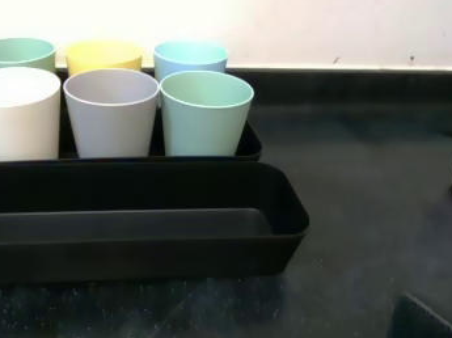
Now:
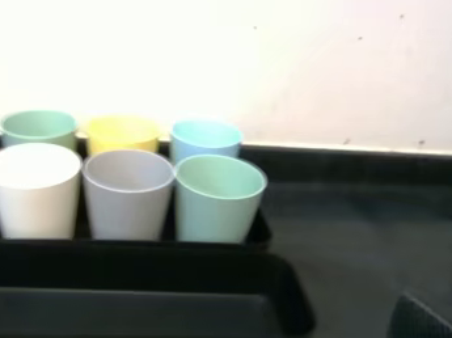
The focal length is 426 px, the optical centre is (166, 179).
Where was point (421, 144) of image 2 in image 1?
[411, 60]
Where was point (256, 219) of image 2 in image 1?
[245, 131]
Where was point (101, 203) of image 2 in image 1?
[84, 121]
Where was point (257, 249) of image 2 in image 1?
[248, 159]
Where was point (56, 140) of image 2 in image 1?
[35, 64]
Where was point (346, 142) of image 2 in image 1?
[335, 61]
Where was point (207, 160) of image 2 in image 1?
[192, 75]
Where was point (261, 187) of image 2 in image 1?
[249, 97]
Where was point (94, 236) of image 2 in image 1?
[80, 155]
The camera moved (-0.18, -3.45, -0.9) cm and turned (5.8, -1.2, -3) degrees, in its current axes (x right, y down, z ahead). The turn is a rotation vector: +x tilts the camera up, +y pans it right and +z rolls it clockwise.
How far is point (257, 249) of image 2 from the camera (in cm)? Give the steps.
In image 1: (248, 159)
Lens distortion: small
Without the rotation = (248, 159) rotated by (-5.8, 1.2, 3) degrees = (257, 207)
Disparity in y = 207 - 249 = -42 px
Pixels from centre = 207 - 179 = 28 px
Depth = (focal length * move down - pixels from centre * move ahead) / disparity = (426 * (-3.45) - 28 * (-0.9)) / (-42) = (-1469.7 - (-25.2)) / (-42) = -1444.5 / (-42) = 34.4 cm
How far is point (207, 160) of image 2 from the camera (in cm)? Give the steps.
In image 1: (192, 75)
Lens distortion: small
Without the rotation = (192, 75) rotated by (-5.8, 1.2, 3) degrees = (205, 121)
Disparity in y = 121 - 160 = -39 px
Pixels from centre = 121 - 179 = -58 px
Depth = (focal length * move down - pixels from centre * move ahead) / disparity = (426 * (-3.45) - (-58) * (-0.9)) / (-39) = (-1469.7 - 52.2) / (-39) = -1521.9 / (-39) = 39.0 cm
